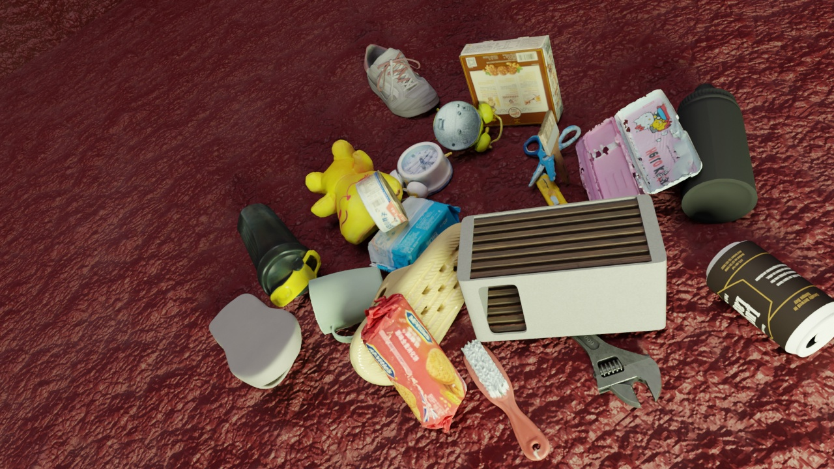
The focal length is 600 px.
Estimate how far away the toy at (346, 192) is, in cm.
100.9
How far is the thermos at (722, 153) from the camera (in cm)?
80.9
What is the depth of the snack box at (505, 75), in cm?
99.8
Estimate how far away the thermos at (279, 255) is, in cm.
99.3
